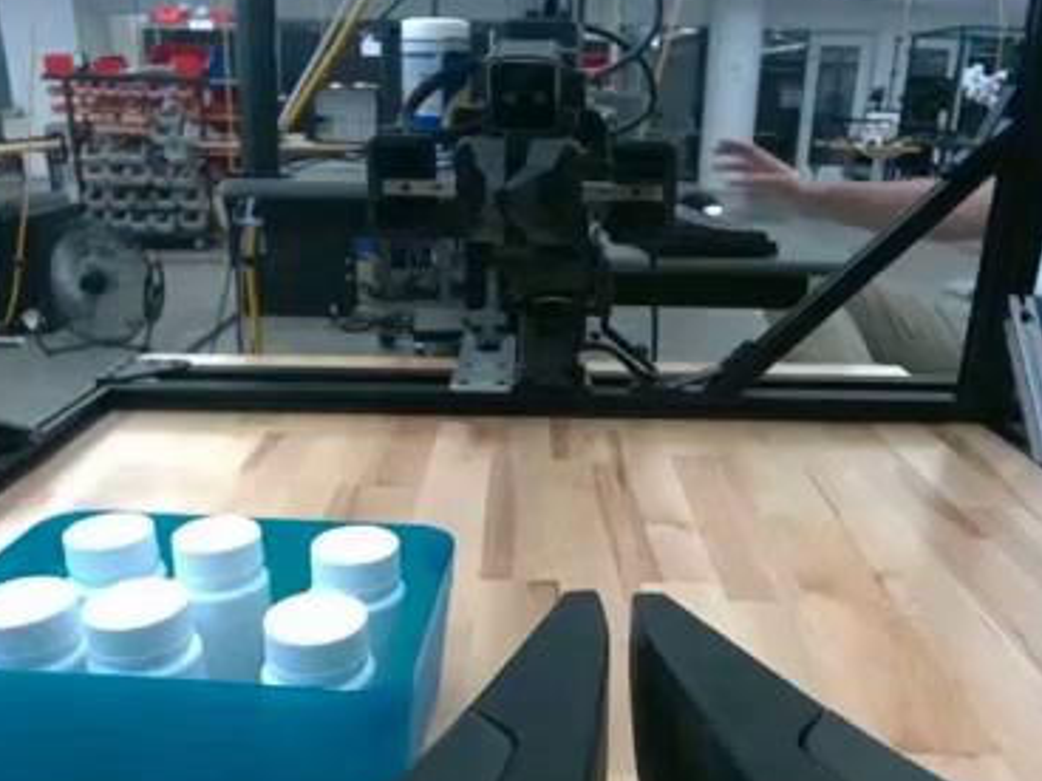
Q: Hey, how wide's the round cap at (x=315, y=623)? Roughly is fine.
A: 0.03m
